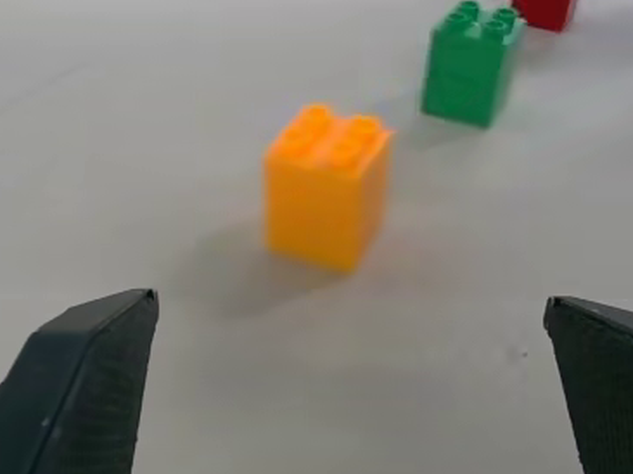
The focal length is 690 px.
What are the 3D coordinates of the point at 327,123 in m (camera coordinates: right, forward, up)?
(0.003, 0.221, 0.036)

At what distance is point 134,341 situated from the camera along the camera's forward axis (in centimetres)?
8.9

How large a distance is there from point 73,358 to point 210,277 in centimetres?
14.7

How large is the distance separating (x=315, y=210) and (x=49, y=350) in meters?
0.143

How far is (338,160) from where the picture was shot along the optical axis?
20.1cm

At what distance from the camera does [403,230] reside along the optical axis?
0.236 metres

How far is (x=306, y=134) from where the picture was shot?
8.46 inches

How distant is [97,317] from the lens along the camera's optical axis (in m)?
0.082

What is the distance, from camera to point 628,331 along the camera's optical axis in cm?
8.1

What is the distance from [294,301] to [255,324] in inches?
0.61

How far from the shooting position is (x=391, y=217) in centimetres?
24.2

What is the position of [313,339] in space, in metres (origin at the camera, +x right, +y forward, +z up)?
(-0.001, 0.195, -0.030)

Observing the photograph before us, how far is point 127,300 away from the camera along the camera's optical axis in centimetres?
9.2

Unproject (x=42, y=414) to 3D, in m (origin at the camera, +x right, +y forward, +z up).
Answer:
(-0.026, 0.063, -0.017)

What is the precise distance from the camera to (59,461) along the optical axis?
0.062 m
